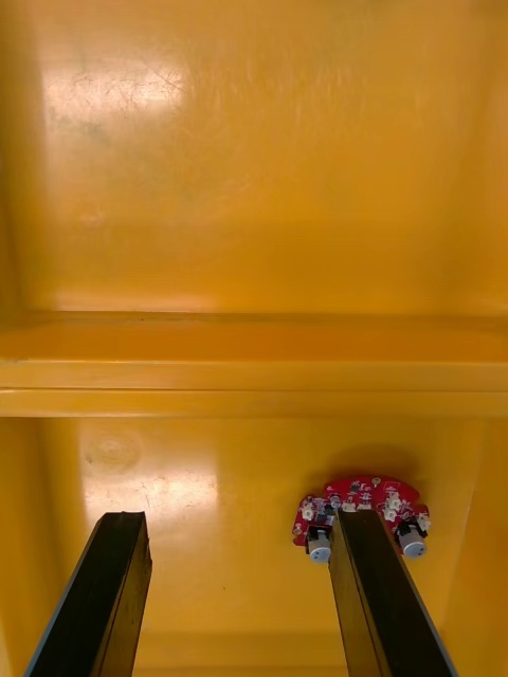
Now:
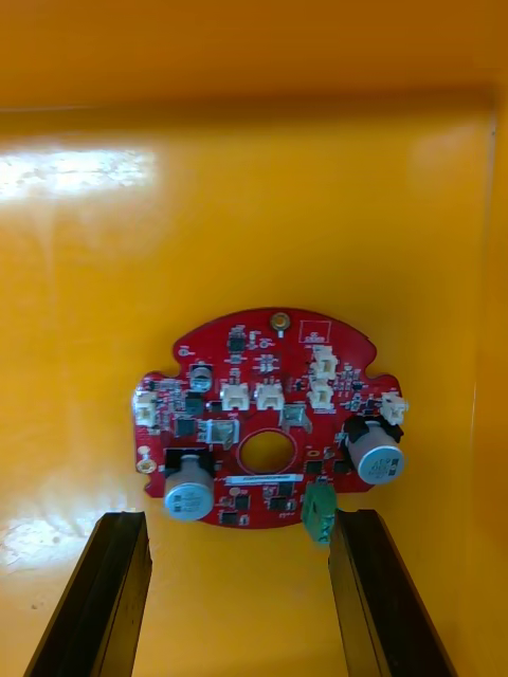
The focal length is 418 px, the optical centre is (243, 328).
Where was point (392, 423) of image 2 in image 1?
[422, 529]
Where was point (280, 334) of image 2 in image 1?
[375, 486]
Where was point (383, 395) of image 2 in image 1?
[419, 514]
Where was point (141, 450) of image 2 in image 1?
[297, 524]
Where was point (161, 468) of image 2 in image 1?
[305, 533]
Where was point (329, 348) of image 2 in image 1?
[397, 493]
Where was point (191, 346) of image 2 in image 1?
[332, 486]
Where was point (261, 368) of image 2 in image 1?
[363, 498]
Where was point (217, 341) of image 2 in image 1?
[345, 485]
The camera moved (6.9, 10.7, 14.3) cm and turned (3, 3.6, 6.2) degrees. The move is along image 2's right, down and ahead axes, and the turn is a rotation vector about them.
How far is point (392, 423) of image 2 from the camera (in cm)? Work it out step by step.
Match in image 1: (422, 529)
Lens distortion: small
With the camera's turn undone = (422, 529) rotated by (-3, -3.6, -6.2) degrees = (417, 532)
Shift in y = 532 - 423 = 109 px
Pixels from centre = 532 - 328 = 204 px
Depth = (focal length * move down - pixels from centre * move ahead) / shift = (418 * 10.7 - 204 * 14.3) / 109 = (4472.6 - 2917.2) / 109 = 1555.4 / 109 = 14.3 cm
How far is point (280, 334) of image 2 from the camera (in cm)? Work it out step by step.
Match in image 1: (375, 486)
Lens distortion: small
With the camera's turn undone = (375, 486) rotated by (-3, -3.6, -6.2) degrees = (366, 494)
Shift in y = 494 - 334 = 160 px
Pixels from centre = 494 - 328 = 166 px
Depth = (focal length * move down - pixels from centre * move ahead) / shift = (418 * 10.7 - 166 * 14.3) / 160 = (4472.6 - 2373.8) / 160 = 2098.8 / 160 = 13.1 cm
